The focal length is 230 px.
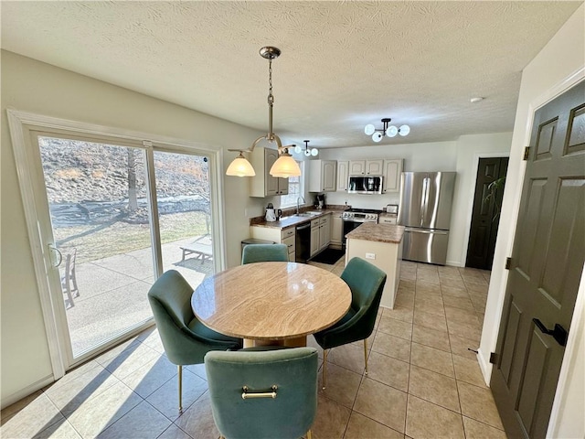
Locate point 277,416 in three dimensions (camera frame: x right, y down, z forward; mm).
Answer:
(-67, 872, 1024)

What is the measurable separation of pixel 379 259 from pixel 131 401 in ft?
8.94

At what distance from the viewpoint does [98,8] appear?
1.13 m

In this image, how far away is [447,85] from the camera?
78.9 inches

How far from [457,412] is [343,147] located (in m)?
5.20

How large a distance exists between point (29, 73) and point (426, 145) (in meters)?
5.68

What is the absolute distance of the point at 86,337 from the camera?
2135 mm

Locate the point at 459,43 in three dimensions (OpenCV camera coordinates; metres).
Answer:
(1.00, -1.06, 1.39)

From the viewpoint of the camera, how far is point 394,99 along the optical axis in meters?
2.35

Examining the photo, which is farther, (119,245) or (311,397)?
(119,245)

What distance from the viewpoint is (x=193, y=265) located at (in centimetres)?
315

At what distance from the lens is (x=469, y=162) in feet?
13.5

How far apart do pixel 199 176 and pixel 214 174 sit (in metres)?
0.19

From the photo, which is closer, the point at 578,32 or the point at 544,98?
the point at 578,32

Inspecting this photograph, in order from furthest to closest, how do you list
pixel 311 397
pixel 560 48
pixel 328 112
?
pixel 328 112
pixel 560 48
pixel 311 397

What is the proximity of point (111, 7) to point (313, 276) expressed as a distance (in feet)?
6.75

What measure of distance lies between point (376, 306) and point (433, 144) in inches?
174

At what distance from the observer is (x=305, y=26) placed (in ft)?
4.09

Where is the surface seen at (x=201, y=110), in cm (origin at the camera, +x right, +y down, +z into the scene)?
(-109, -131, 277)

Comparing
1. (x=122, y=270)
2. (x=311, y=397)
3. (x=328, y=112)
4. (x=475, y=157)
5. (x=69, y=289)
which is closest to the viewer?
(x=311, y=397)

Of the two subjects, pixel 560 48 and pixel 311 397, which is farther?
pixel 560 48

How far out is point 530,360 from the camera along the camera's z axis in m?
1.25

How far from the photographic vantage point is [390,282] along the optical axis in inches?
113
